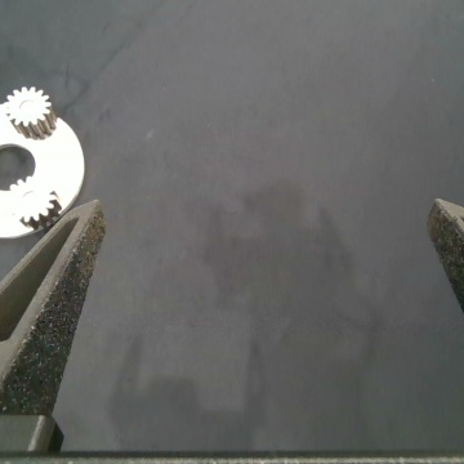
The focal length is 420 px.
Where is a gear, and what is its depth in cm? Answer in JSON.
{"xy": [29, 107], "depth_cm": 38.6}
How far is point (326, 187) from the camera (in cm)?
43.6
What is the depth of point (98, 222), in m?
0.120
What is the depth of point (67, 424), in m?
0.343
